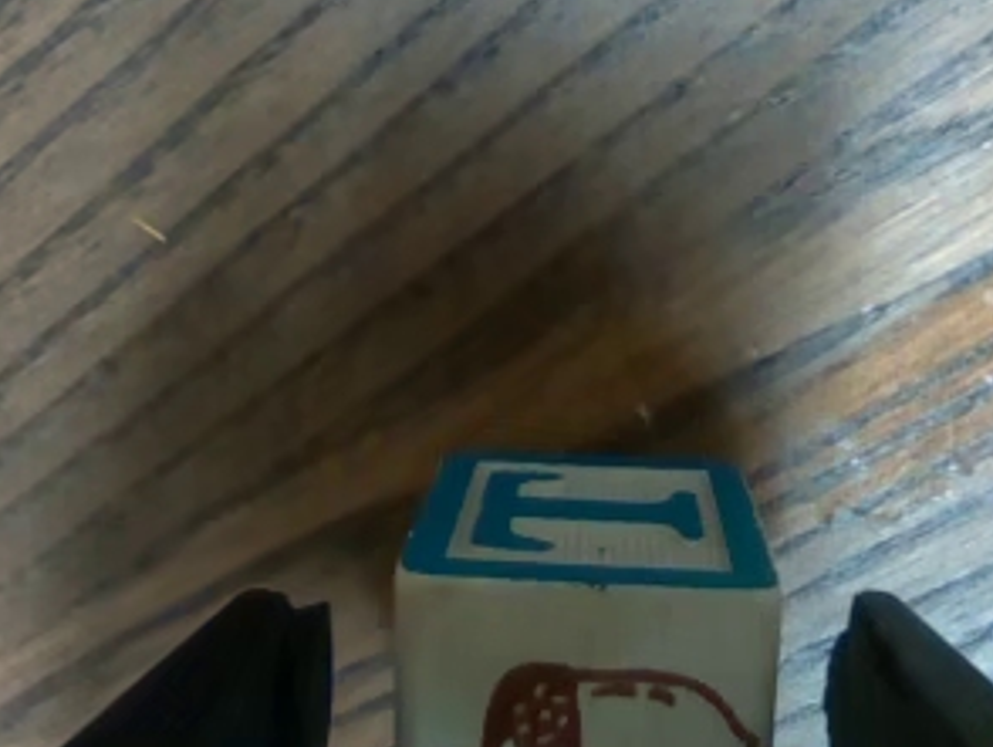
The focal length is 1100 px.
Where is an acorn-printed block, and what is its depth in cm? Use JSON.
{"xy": [586, 583], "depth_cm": 8.3}
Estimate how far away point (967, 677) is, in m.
0.075
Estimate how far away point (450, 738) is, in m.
0.085
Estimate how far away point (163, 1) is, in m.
0.108
